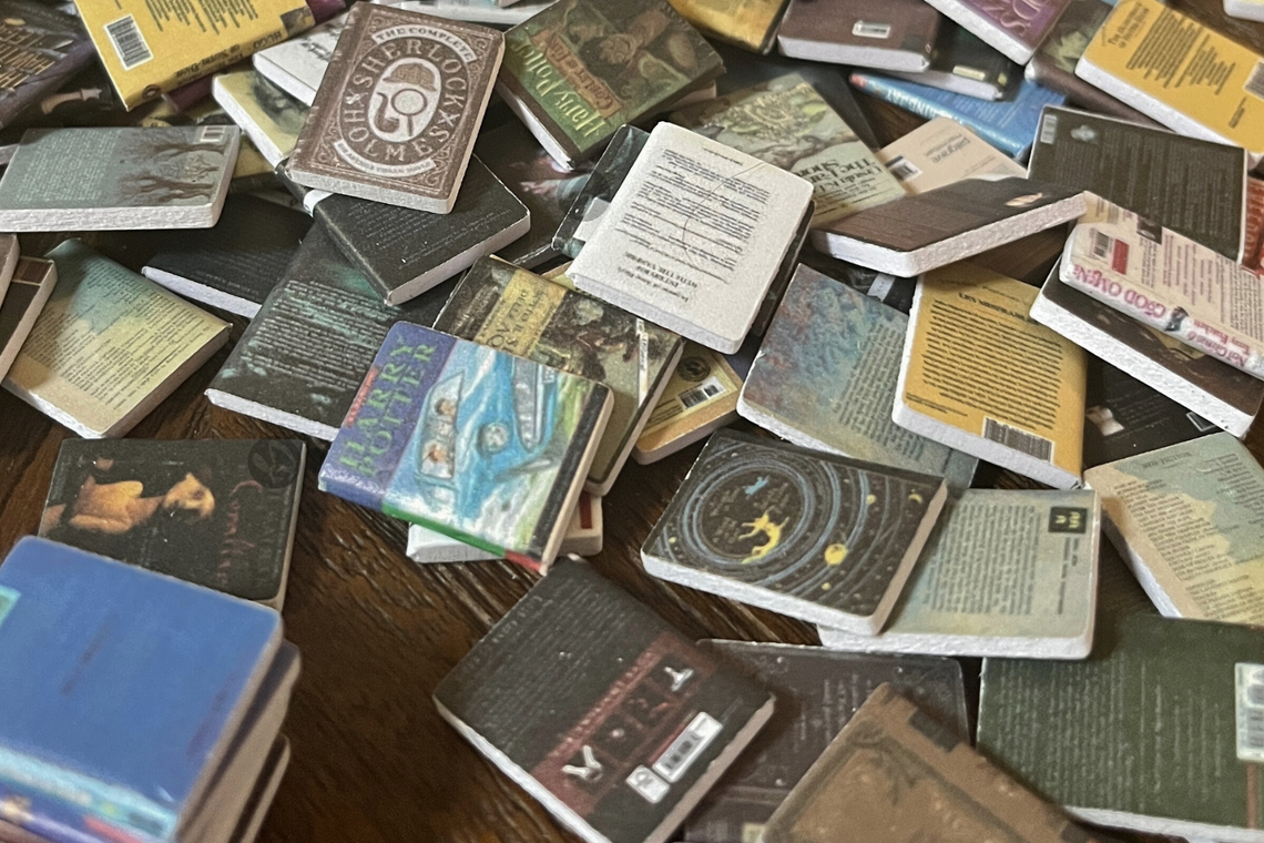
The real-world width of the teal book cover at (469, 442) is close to 1.6 centimeters.
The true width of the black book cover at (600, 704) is 1.7 centimeters.
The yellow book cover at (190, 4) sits 21.7 centimeters from the camera.
